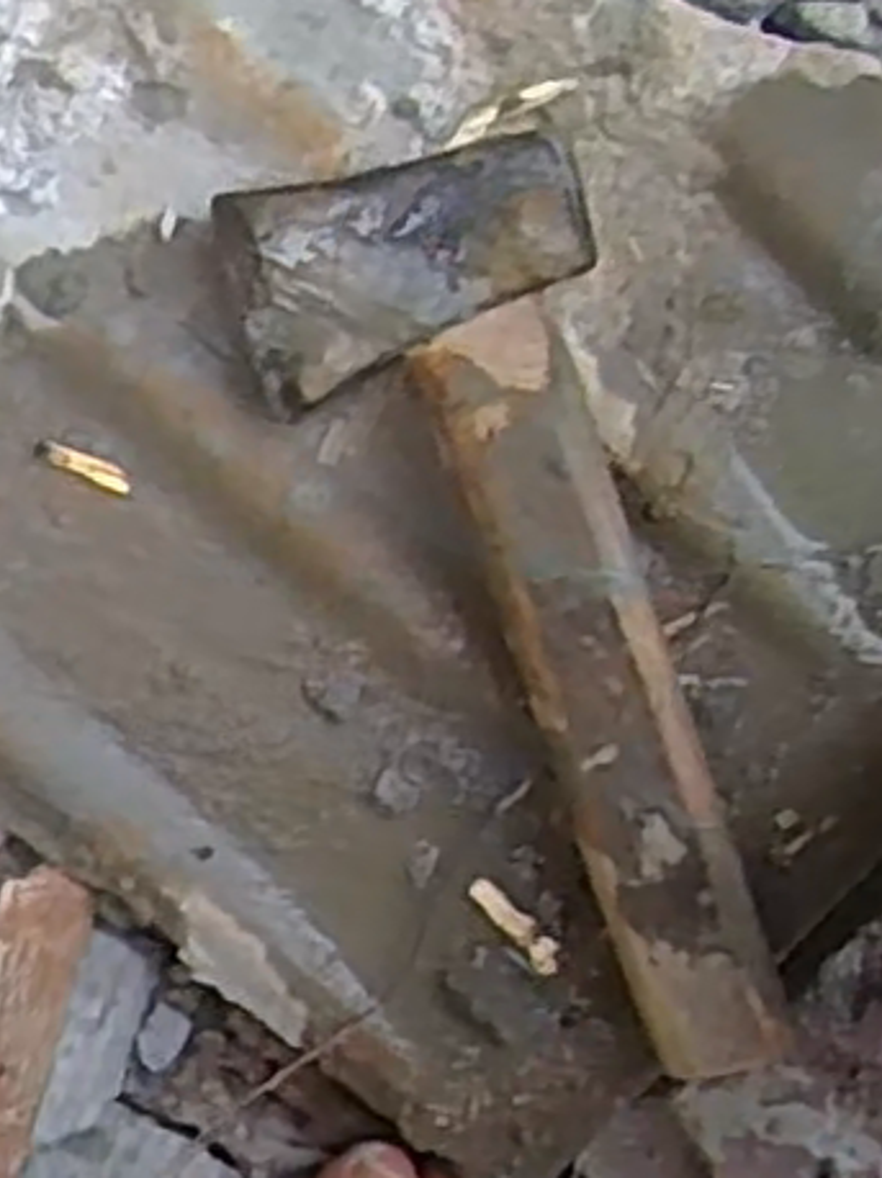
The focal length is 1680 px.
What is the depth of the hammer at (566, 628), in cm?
42.3
